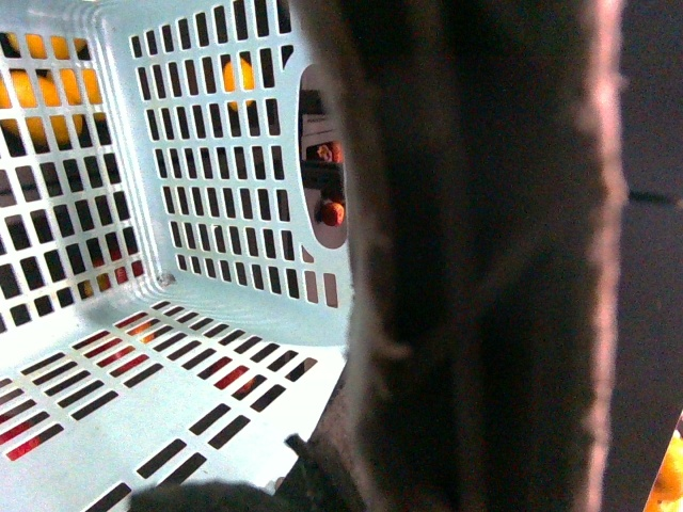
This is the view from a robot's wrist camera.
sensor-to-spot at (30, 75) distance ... 26.8 centimeters.
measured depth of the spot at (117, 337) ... 31.1 centimeters.
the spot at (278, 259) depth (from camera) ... 31.1 centimeters.
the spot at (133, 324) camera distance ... 32.2 centimeters.
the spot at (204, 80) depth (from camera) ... 28.7 centimeters.
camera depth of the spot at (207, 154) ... 30.8 centimeters.
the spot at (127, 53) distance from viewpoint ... 30.8 centimeters.
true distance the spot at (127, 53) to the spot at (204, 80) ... 7.3 centimeters.
